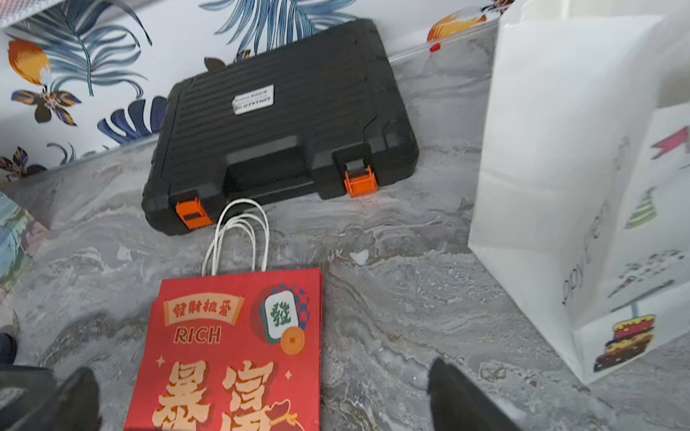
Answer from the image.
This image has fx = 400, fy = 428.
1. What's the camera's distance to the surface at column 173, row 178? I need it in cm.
53.2
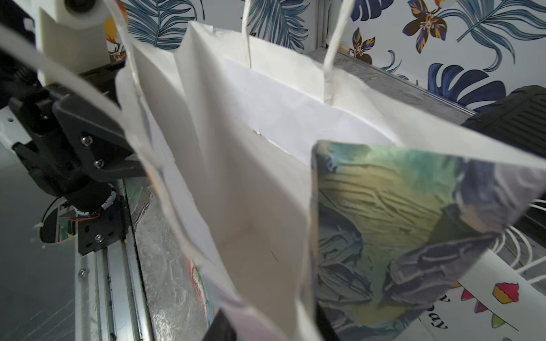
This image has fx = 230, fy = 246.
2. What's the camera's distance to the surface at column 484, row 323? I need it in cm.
25.4
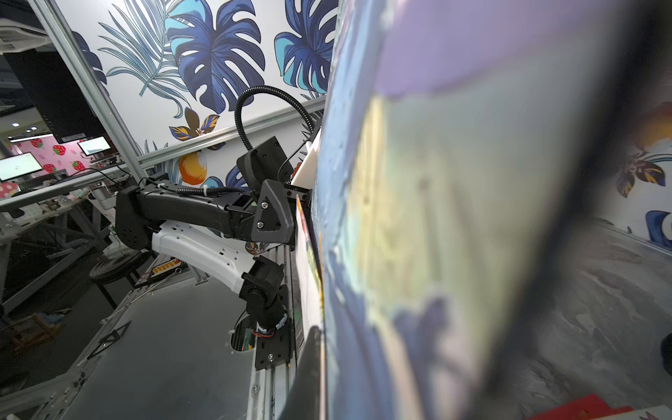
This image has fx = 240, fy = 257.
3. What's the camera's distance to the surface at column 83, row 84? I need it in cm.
54.1
